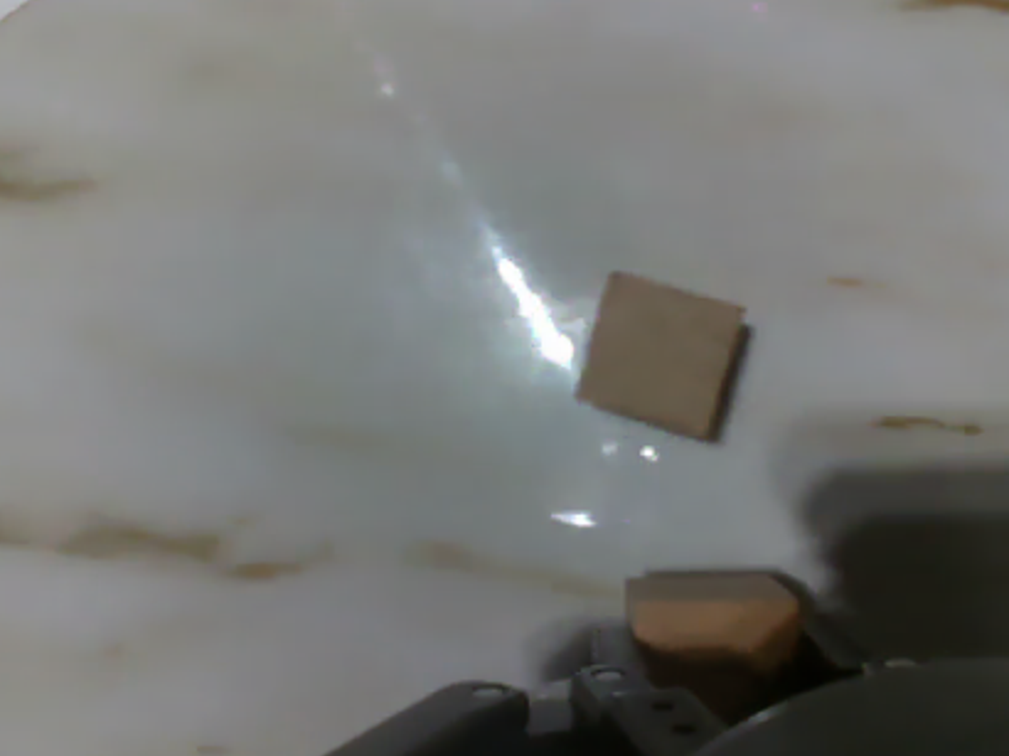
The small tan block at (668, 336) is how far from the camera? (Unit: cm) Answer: Roughly 23.1 cm.
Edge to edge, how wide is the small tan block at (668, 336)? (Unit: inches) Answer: Roughly 1.2 in.
